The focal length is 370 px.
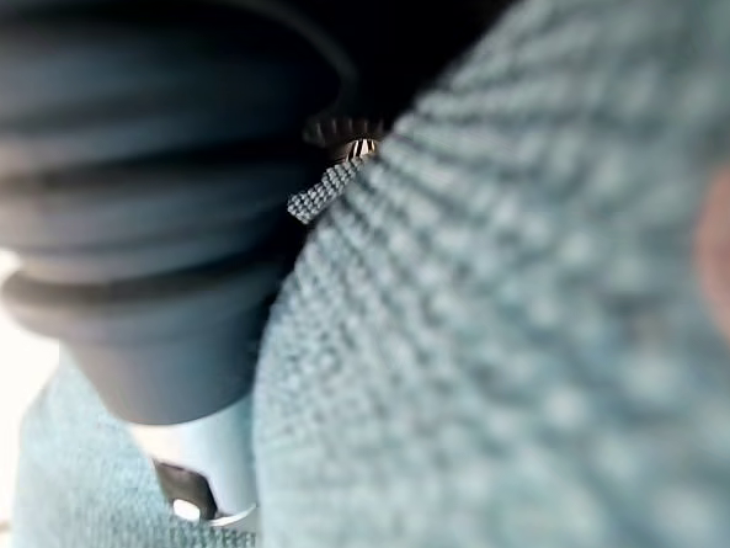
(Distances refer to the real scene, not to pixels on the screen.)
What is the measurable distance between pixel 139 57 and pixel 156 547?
0.359 ft

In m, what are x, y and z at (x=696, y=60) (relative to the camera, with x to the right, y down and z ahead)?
(0.026, -0.017, 0.029)

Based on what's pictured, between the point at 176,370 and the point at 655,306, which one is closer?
the point at 655,306

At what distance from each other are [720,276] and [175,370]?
0.266ft

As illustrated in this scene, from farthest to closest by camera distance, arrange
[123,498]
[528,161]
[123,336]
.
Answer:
[123,498] > [123,336] > [528,161]

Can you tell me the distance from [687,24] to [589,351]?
3.4 centimetres

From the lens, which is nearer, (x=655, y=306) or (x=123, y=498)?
(x=655, y=306)

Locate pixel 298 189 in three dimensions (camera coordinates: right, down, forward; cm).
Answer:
(-1.1, -1.4, 6.0)

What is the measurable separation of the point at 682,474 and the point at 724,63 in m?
0.038

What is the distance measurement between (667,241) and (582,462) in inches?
1.07

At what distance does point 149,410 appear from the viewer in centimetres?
7.5

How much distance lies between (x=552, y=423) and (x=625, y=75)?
3.9 centimetres

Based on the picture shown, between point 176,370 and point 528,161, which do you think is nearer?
point 528,161

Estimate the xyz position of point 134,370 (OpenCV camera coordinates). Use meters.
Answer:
(-0.042, 0.018, 0.067)

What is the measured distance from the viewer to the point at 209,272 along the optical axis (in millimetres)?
61

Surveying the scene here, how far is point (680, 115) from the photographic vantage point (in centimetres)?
3.0

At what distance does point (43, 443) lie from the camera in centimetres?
11.0

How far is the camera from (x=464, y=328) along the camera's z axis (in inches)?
1.71

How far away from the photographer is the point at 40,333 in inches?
2.33

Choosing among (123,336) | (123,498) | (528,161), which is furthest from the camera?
(123,498)

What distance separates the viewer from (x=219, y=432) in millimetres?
81

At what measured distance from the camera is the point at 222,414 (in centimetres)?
7.9

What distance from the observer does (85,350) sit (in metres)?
0.063
